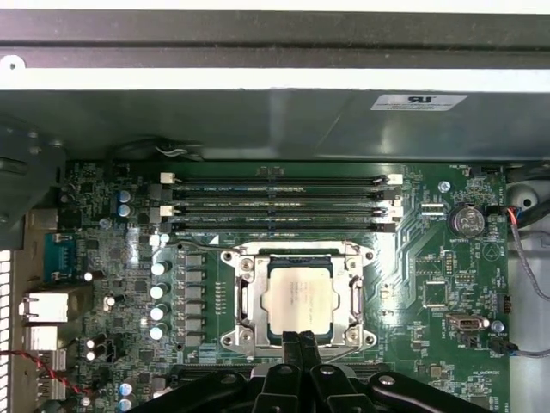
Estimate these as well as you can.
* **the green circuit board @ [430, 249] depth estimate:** 0.23 m
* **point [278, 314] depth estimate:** 0.22 m
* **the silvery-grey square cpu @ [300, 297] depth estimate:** 0.22 m
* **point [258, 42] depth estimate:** 0.08 m
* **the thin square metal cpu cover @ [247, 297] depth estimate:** 0.22 m
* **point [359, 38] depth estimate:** 0.08 m
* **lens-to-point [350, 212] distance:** 0.23 m
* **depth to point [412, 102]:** 0.12 m
